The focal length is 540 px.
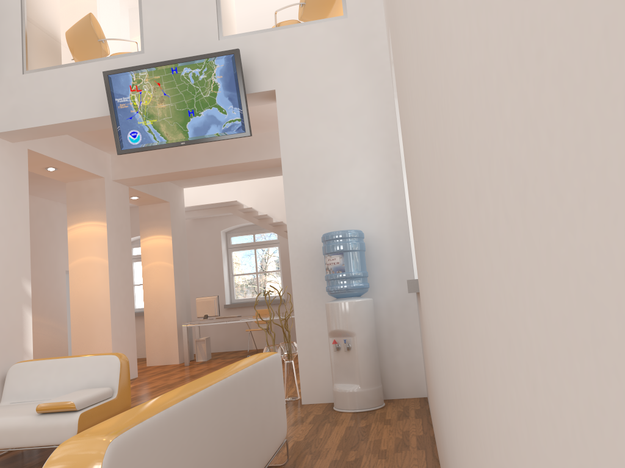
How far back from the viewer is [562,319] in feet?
0.83

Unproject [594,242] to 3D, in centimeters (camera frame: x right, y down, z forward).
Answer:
(10, 0, 20)

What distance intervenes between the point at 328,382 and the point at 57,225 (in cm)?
828

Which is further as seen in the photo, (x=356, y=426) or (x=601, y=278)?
(x=356, y=426)

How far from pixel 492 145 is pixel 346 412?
4.28 m

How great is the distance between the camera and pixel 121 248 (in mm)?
8242

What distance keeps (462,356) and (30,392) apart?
4.13 meters

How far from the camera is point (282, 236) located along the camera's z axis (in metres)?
11.7

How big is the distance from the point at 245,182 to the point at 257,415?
976 cm

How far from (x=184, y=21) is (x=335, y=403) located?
4022mm

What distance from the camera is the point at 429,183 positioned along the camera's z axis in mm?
1137

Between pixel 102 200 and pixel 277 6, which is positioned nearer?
pixel 277 6

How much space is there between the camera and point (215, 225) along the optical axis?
1199cm

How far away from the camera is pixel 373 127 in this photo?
5060mm

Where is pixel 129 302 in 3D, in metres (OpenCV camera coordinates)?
(-2.81, 1.05, 8.28)

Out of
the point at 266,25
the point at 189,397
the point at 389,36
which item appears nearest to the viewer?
the point at 189,397

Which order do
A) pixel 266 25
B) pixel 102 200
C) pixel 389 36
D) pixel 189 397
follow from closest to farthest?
pixel 189 397, pixel 389 36, pixel 266 25, pixel 102 200

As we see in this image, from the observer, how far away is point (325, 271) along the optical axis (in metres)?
4.99

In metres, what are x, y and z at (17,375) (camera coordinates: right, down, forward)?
(-2.25, 1.08, 4.13)

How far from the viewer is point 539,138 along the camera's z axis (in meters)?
0.26

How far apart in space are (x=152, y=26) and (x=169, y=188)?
4929 millimetres

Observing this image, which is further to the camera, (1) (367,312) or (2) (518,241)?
(1) (367,312)

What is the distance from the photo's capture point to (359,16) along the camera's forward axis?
5199 mm
